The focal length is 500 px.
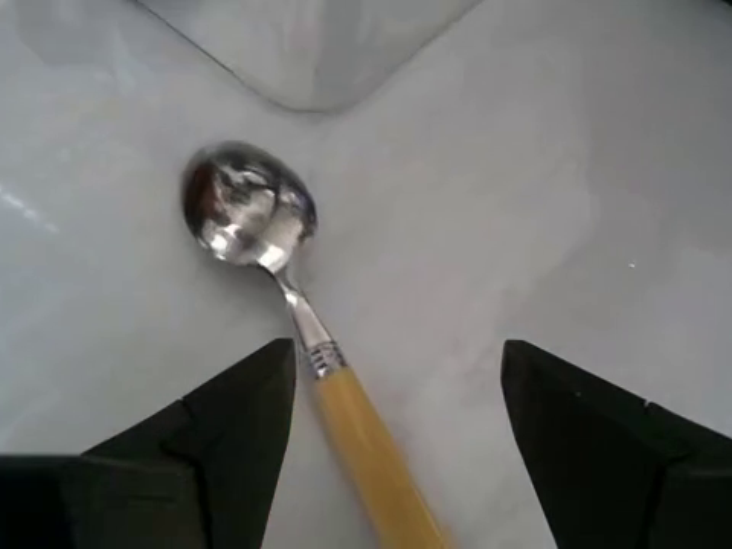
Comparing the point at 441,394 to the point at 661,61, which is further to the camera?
the point at 661,61

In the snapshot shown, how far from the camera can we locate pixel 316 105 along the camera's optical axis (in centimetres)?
20.6

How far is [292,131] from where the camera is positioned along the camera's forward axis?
0.199m

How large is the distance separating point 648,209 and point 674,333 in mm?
56

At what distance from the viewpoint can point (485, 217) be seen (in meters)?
0.197

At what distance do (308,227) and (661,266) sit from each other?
0.468 ft

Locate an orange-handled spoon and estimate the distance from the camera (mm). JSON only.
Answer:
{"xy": [319, 351], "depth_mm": 153}

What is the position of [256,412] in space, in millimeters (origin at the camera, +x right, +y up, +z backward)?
(-17, -22, -77)

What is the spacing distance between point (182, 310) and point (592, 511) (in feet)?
0.431

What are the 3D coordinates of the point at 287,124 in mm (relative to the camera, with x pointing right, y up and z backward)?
(-32, 61, -201)

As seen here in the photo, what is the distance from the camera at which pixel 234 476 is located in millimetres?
68

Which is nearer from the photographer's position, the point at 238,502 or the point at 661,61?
the point at 238,502

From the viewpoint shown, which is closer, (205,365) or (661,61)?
(205,365)

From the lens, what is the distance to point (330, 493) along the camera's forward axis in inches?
5.70

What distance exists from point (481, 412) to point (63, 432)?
129 millimetres

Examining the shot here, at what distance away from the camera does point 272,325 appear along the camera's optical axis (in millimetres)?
163

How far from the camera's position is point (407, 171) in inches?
7.89

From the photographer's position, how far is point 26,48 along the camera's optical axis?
197mm
